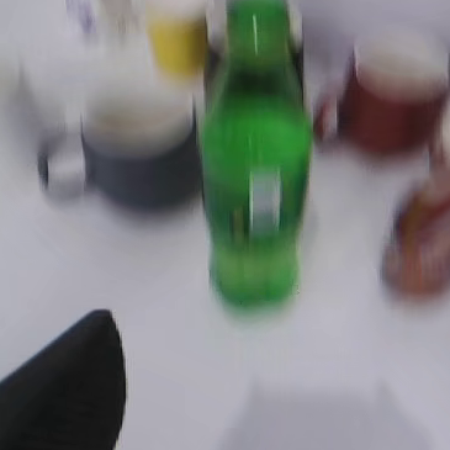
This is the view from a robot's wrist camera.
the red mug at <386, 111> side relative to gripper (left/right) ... Right.
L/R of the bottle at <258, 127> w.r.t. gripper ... Left.
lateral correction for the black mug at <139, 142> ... Left.
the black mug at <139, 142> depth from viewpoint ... 40.1 centimeters.
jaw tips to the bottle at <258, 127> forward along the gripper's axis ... 17.4 centimeters.
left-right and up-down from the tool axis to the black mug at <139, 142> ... 10.1 centimeters to the left, 4.1 centimeters down.
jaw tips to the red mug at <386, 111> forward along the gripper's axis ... 35.9 centimeters.
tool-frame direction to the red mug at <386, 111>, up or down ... Down.
